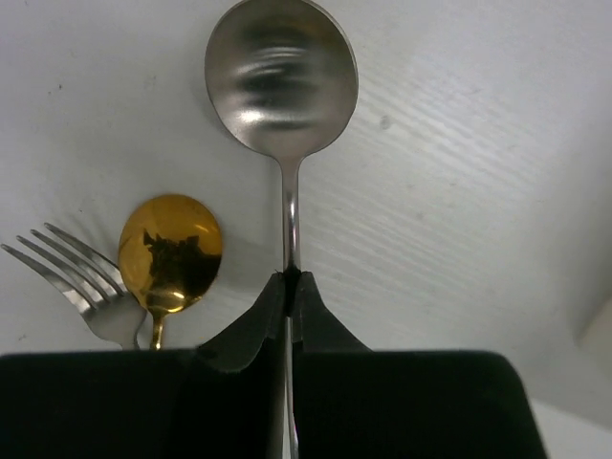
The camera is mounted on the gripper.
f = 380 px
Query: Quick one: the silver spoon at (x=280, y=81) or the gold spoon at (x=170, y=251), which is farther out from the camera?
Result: gold spoon
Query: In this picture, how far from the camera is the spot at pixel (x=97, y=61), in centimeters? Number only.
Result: 13.3
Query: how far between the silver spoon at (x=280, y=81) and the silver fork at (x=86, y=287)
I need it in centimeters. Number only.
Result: 11.5
